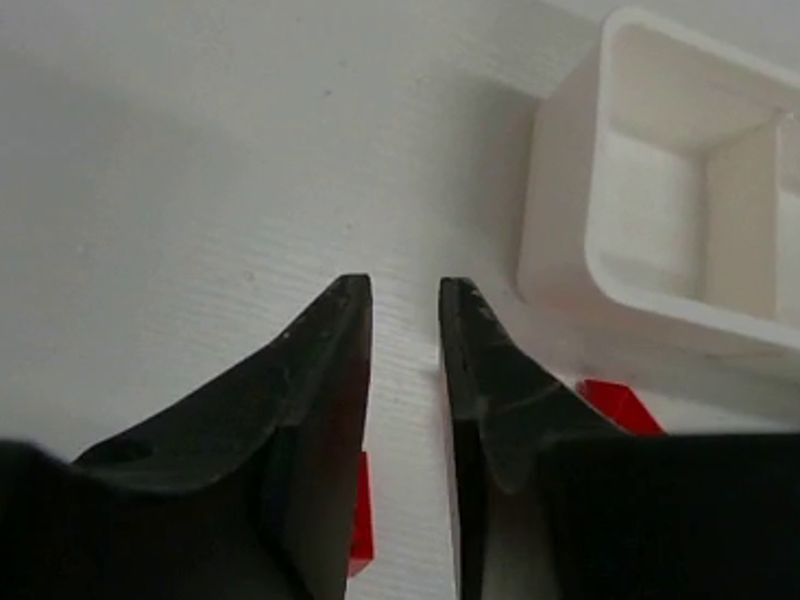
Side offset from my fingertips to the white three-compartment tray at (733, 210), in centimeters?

11.4cm right, approximately.

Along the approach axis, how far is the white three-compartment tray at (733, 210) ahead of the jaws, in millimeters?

That'd be 119mm.

